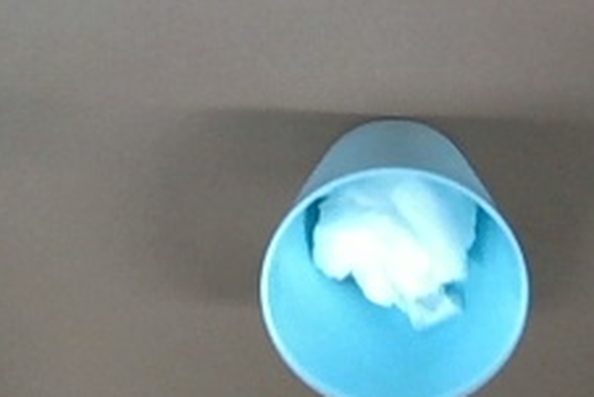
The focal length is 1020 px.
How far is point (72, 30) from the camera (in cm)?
35.9
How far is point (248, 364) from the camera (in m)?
0.39
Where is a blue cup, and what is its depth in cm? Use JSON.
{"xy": [348, 345], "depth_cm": 32.3}
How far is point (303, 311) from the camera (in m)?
0.32
